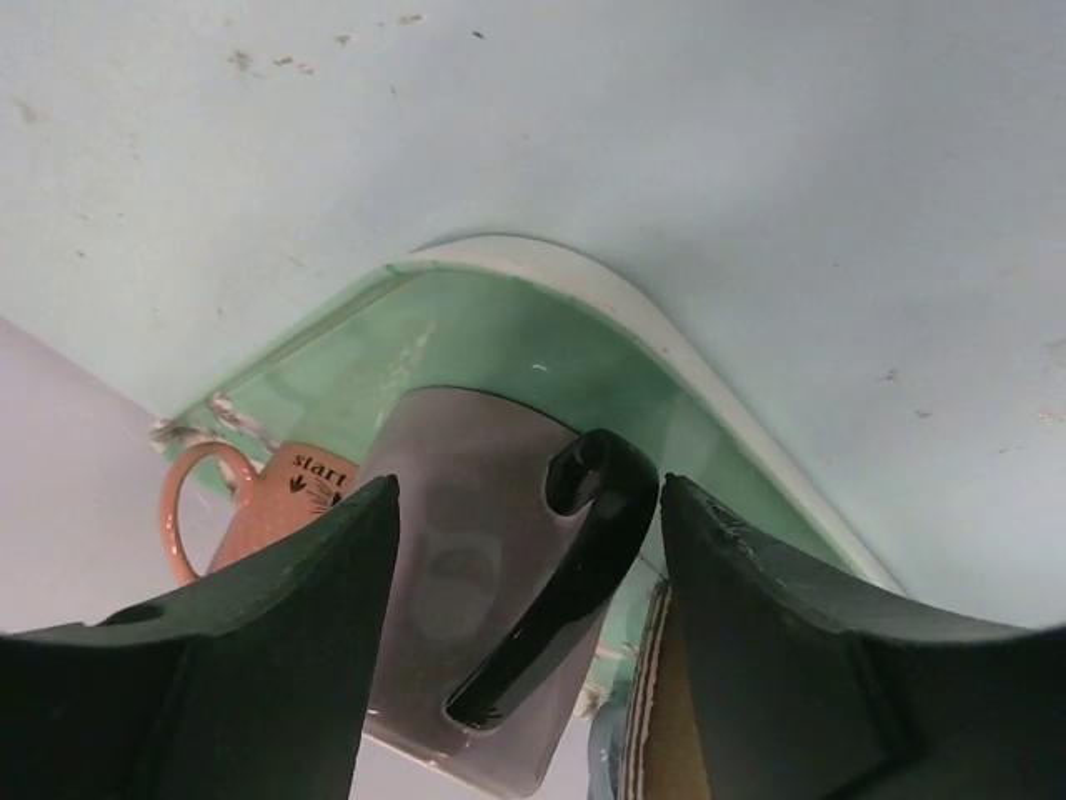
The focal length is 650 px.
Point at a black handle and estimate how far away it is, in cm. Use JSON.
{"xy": [602, 467], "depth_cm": 14.5}
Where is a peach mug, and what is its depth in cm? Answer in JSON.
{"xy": [305, 479], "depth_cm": 26.2}
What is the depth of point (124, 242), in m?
0.20
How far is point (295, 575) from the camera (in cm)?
8.8
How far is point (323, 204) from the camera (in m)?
0.15
